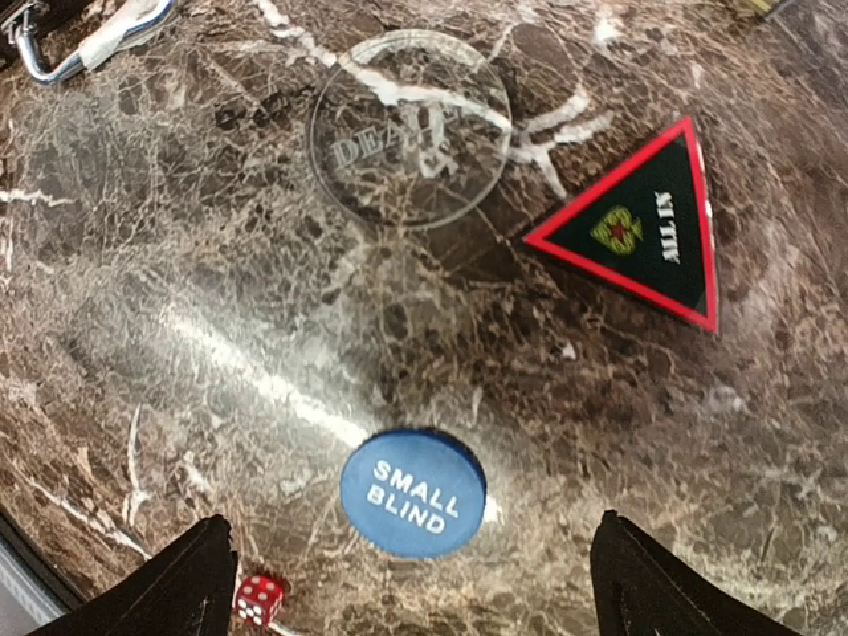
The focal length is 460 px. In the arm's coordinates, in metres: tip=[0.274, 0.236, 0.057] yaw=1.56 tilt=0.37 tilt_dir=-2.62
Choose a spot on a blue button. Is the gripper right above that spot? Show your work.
Blue button: pixel (414, 484)
Spot straight below the gripper: (440, 468)
Offset right in the picture ≈ -0.008 m
Offset up in the picture ≈ -0.007 m
Picture right, in the arm's axes = (cos(yaw), sin(yaw)) = (cos(1.56), sin(1.56)) = (0.011, 1.000)
Picture up, in the arm's axes = (-sin(yaw), cos(yaw)) = (-1.000, 0.011)
Move = offset right · picture right + offset up · picture up = -0.008 · (0.011, 1.000) + (-0.007) · (-1.000, 0.011) = (0.007, -0.008) m
Goal = tip + move = (0.274, 0.236) + (0.007, -0.008) = (0.281, 0.228) m
Distance to move = √(0.007² + (-0.008)²) = 0.011 m
Lined up (within 0.02 m)? 0.011 < 0.02, so yes
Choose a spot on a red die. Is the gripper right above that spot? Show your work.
Red die: pixel (260, 595)
Spot straight below the gripper: (440, 468)
Offset right in the picture ≈ -0.069 m
Offset up in the picture ≈ -0.067 m
Picture right, in the arm's axes = (cos(yaw), sin(yaw)) = (cos(1.56), sin(1.56)) = (0.011, 1.000)
Picture up, in the arm's axes = (-sin(yaw), cos(yaw)) = (-1.000, 0.011)
Move = offset right · picture right + offset up · picture up = -0.069 · (0.011, 1.000) + (-0.067) · (-1.000, 0.011) = (0.066, -0.070) m
Goal = tip + move = (0.274, 0.236) + (0.066, -0.070) = (0.340, 0.166) m
Distance to move = √(0.066² + (-0.070)²) = 0.096 m
Lined up (within 0.02 m)? 0.096 ≥ 0.02, so no
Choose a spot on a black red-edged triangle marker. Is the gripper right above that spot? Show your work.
Black red-edged triangle marker: pixel (637, 231)
Spot straight below the gripper: (440, 468)
Offset right in the picture ≈ 0.054 m
Offset up in the picture ≈ 0.072 m
Picture right, in the arm's axes = (cos(yaw), sin(yaw)) = (cos(1.56), sin(1.56)) = (0.011, 1.000)
Picture up, in the arm's axes = (-sin(yaw), cos(yaw)) = (-1.000, 0.011)
Move = offset right · picture right + offset up · picture up = 0.054 · (0.011, 1.000) + 0.072 · (-1.000, 0.011) = (-0.071, 0.055) m
Goal = tip + move = (0.274, 0.236) + (-0.071, 0.055) = (0.203, 0.291) m
Distance to move = √((-0.071)² + 0.055²) = 0.090 m
Lined up (within 0.02 m)? 0.090 ≥ 0.02, so no
